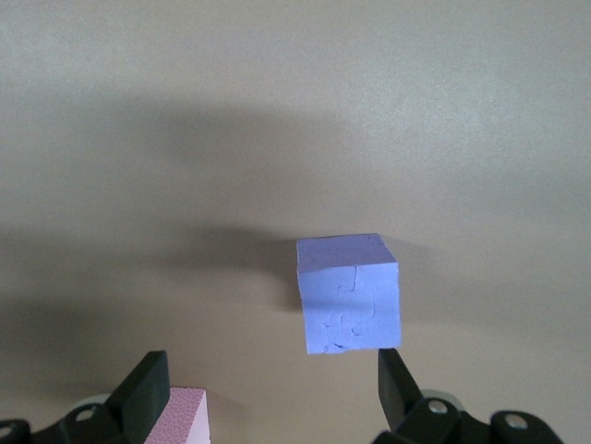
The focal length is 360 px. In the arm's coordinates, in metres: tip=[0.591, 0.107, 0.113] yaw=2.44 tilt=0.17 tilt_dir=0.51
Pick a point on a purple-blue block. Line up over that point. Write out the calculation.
Purple-blue block: pixel (347, 273)
Going straight down, the gripper lands at: (291, 260)
Gap right in the picture ~ 0.038 m
Gap up in the picture ~ 0.014 m, ignoring height (the point only appears below the landing spot because of the viewpoint)
Picture right, in the arm's axes = (cos(yaw), sin(yaw)) = (cos(2.44), sin(2.44)) = (-0.764, 0.645)
Picture up, in the arm's axes = (-sin(yaw), cos(yaw)) = (-0.645, -0.764)
Move = gap right * picture right + gap up * picture up = 0.038 * (-0.764, 0.645) + 0.014 * (-0.645, -0.764) = (-0.038, 0.014) m
New position = tip + move = (0.591, 0.107) + (-0.038, 0.014) = (0.553, 0.121) m
Length of the move = sqrt((-0.038)**2 + 0.014**2) = 0.040 m
Already lined up (within 0.02 m)? 0.040 >= 0.02, so no
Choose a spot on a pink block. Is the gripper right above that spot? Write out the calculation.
Pink block: pixel (183, 425)
Going straight down, the gripper lands at: (291, 260)
Gap right in the picture ~ -0.084 m
Gap up in the picture ~ -0.123 m
Picture right, in the arm's axes = (cos(yaw), sin(yaw)) = (cos(2.44), sin(2.44)) = (-0.764, 0.645)
Picture up, in the arm's axes = (-sin(yaw), cos(yaw)) = (-0.645, -0.764)
Move = gap right * picture right + gap up * picture up = -0.084 * (-0.764, 0.645) + (-0.123) * (-0.645, -0.764) = (0.144, 0.040) m
New position = tip + move = (0.591, 0.107) + (0.144, 0.040) = (0.735, 0.147) m
Length of the move = sqrt(0.144**2 + 0.040**2) = 0.149 m
Lined up (within 0.02 m)? 0.149 >= 0.02, so no
